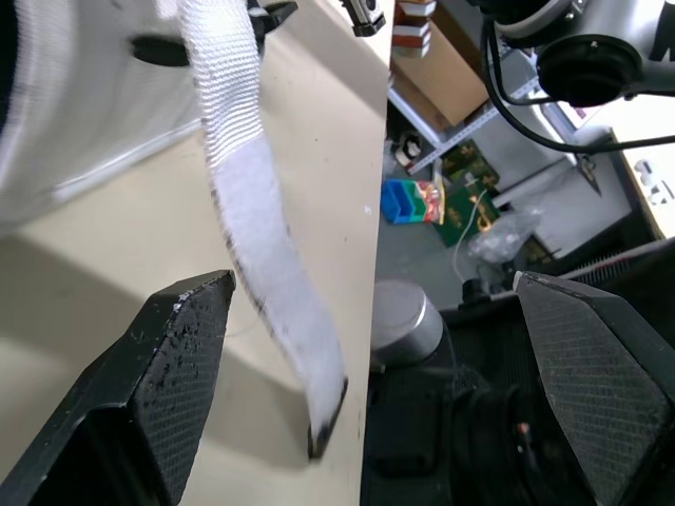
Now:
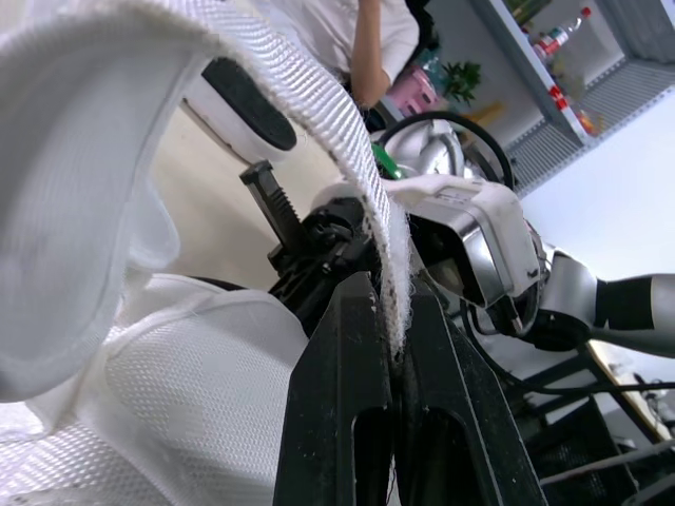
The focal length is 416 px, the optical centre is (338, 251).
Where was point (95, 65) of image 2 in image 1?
out of view
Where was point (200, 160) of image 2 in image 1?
out of view
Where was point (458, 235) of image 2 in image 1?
out of view
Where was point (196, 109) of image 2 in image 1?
out of view
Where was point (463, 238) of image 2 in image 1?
out of view
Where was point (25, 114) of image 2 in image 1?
out of view
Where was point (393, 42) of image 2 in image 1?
out of view
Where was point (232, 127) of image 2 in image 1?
out of view
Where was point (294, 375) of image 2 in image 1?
on the gripper
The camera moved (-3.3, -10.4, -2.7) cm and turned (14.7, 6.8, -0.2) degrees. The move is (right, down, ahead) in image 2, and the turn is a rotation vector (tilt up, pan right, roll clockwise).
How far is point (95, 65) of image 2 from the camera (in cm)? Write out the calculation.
Same point in image 1: out of view, so can't triangulate
Estimated depth ≈ 7.1 cm
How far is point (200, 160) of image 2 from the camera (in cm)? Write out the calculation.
Same point in image 1: out of view, so can't triangulate
Estimated depth ≈ 28.6 cm
